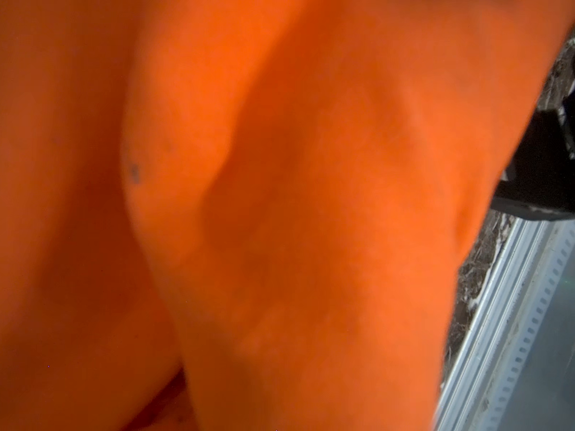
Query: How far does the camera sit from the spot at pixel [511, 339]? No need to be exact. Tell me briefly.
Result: Around 24 centimetres.
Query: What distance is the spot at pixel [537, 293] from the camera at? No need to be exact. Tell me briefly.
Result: About 25 centimetres from the camera.
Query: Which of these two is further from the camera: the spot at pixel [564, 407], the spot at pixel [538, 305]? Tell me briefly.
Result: My answer is the spot at pixel [564, 407].
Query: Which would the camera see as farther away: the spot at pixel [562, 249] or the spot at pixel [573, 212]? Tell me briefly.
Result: The spot at pixel [562, 249] is deeper.
